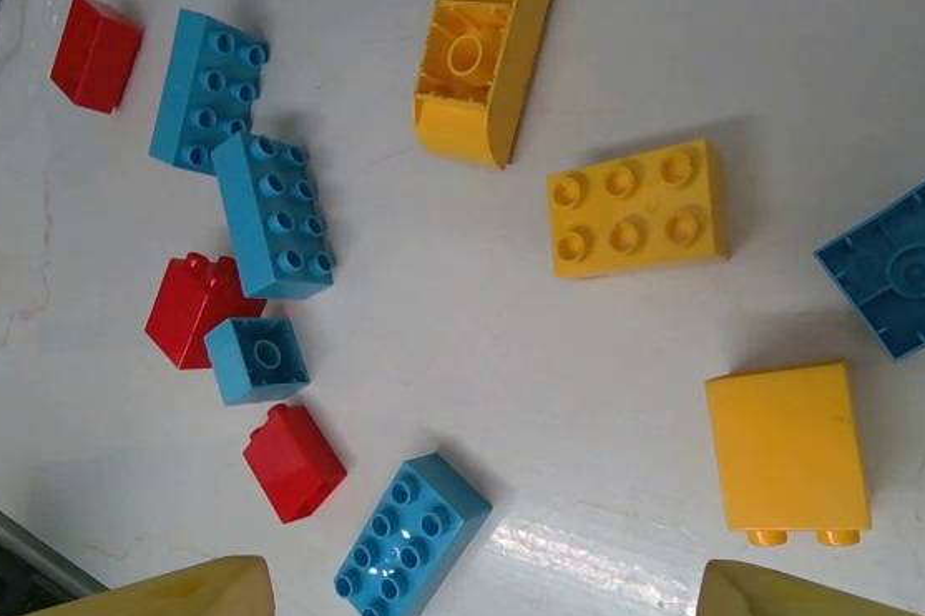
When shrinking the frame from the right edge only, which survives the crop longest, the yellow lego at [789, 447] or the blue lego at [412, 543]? the blue lego
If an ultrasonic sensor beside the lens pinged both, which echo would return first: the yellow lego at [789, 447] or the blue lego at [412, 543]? the yellow lego
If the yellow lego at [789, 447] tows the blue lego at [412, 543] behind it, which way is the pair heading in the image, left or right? right
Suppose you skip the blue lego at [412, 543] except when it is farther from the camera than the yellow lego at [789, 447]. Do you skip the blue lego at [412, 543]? no
